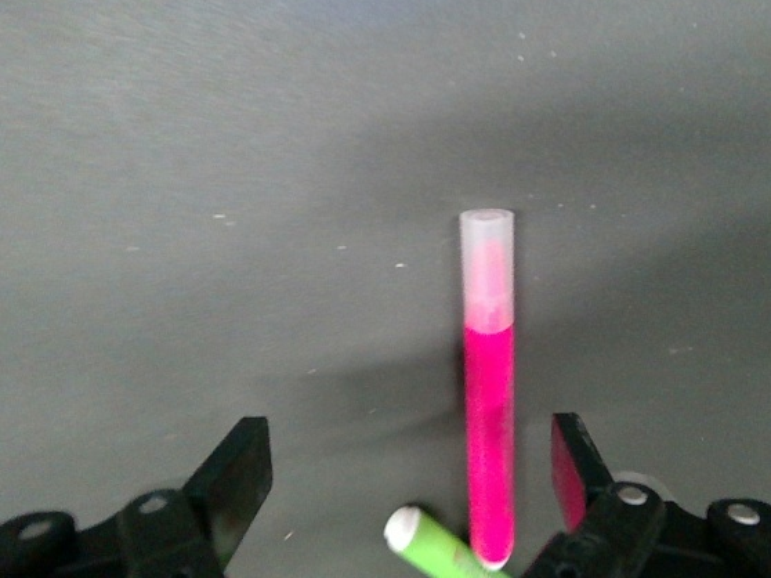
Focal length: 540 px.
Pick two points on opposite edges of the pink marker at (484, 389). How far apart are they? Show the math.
Real span ~ 1.6 cm
Endpoints: (465, 389), (512, 389)
Apparent span = 512 - 465 = 47 px
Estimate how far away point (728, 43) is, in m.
0.16
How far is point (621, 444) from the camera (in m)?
0.20
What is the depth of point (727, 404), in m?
0.20
